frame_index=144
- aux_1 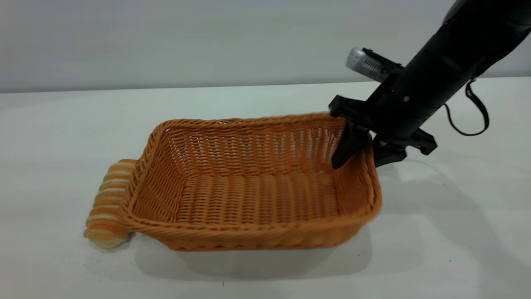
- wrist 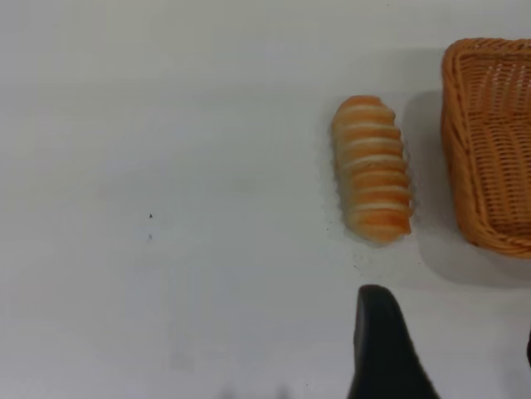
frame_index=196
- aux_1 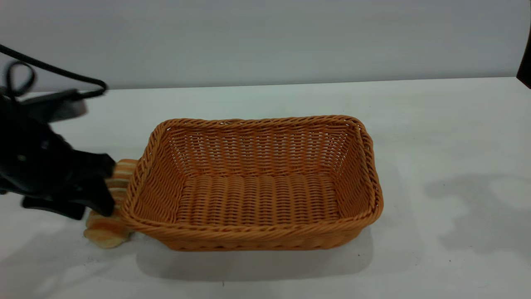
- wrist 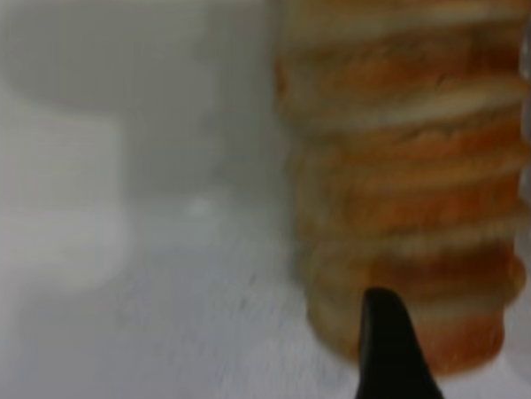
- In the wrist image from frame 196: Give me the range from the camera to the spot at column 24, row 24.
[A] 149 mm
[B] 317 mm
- [A]
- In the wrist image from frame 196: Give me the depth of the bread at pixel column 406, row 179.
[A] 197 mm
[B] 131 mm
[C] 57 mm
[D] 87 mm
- [B]
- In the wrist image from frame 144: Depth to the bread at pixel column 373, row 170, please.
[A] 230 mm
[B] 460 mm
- [B]
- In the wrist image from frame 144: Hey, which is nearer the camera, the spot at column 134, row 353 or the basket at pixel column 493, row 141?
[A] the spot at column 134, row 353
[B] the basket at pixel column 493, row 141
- [A]
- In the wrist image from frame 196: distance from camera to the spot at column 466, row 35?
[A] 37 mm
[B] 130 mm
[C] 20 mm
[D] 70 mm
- [B]
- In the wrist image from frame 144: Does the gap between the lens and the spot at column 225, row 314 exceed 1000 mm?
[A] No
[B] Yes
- [A]
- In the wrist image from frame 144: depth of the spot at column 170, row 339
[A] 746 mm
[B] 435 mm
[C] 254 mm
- [B]
